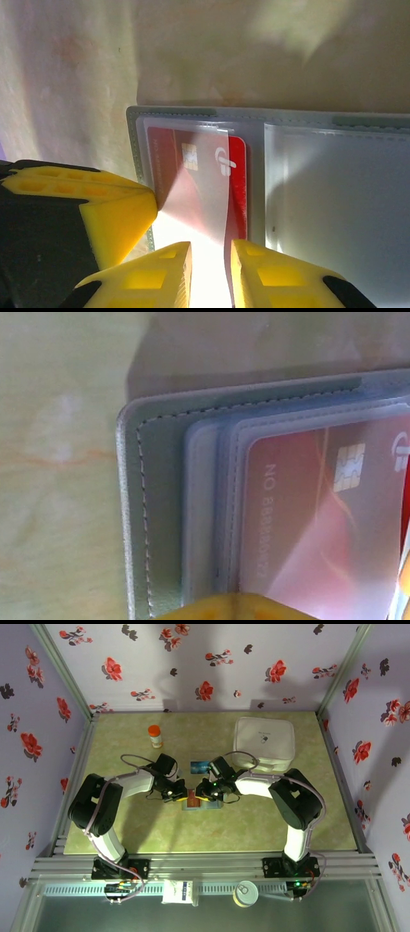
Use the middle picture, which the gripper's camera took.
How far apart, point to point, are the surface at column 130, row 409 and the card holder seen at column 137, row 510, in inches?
About 0.8 in apart.
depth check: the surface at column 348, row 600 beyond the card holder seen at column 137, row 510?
Yes.
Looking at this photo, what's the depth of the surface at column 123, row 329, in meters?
Somewhere near 0.069 m.
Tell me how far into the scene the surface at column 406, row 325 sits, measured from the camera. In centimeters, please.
About 10.1 cm.
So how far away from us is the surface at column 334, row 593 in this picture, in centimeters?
11.7 cm from the camera.
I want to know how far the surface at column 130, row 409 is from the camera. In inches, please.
About 2.9 in from the camera.
